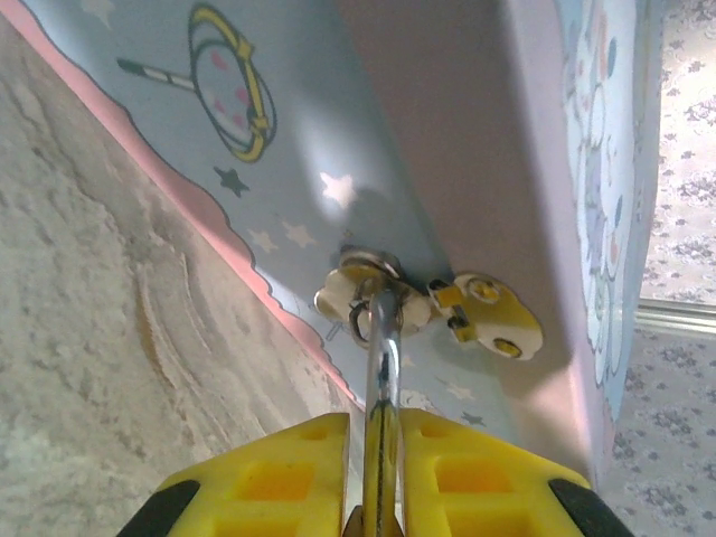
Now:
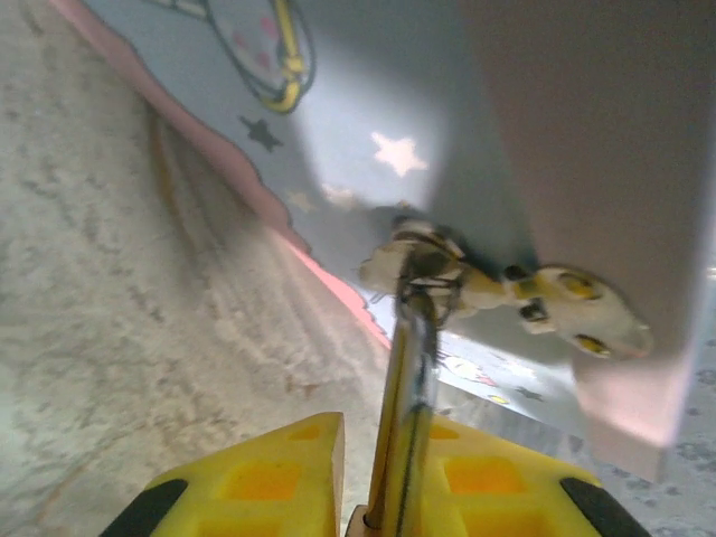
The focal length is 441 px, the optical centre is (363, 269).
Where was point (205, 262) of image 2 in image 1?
[181, 398]
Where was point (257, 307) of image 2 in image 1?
[228, 428]
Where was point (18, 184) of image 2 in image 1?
[27, 364]
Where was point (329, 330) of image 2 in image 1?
hidden
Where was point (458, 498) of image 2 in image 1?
on the gripper
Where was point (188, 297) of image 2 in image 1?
[167, 430]
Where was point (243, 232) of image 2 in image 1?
[214, 366]
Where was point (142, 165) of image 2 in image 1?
[129, 327]
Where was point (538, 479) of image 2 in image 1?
on the gripper
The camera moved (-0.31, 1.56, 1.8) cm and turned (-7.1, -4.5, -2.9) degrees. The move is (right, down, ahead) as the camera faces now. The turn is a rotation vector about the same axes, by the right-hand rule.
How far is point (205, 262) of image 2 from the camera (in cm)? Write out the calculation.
Match in image 1: (181, 398)
Lens distortion: small
With the camera's turn undone = (181, 398) rotated by (7.1, 4.5, 2.9) degrees = (220, 330)
Shift in y = 330 − 262 = 68 px
Pixels from centre = 330 − 269 = 61 px
Depth = (focal length × move down − pixels from centre × move ahead) ÷ shift = (441 × 1.56 − 61 × 1.8) ÷ 68 = (687.96 − 109.8) ÷ 68 = 578.16 ÷ 68 = 8.5 cm
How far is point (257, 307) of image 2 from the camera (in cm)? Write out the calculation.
Match in image 1: (228, 428)
Lens distortion: small
With the camera's turn undone = (228, 428) rotated by (7.1, 4.5, 2.9) degrees = (263, 360)
Shift in y = 360 − 307 = 53 px
Pixels from centre = 360 − 269 = 91 px
Depth = (focal length × move down − pixels from centre × move ahead) ÷ shift = (441 × 1.56 − 91 × 1.8) ÷ 53 = (687.96 − 163.8) ÷ 53 = 524.16 ÷ 53 = 9.9 cm
